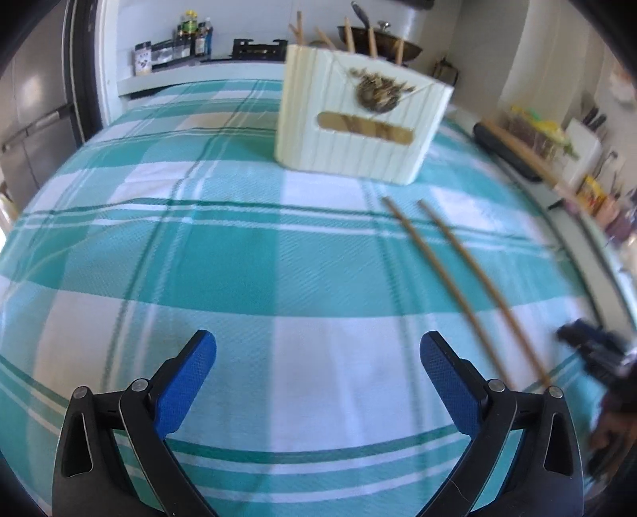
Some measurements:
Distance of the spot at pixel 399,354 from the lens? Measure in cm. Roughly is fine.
14 cm
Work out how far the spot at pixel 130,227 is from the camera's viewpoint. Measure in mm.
160 mm
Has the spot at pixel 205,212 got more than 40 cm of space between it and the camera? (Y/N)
N
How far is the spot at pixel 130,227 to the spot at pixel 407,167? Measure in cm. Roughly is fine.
28 cm
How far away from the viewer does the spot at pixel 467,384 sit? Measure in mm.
64 mm
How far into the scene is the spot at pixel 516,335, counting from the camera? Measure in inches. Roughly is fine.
6 in
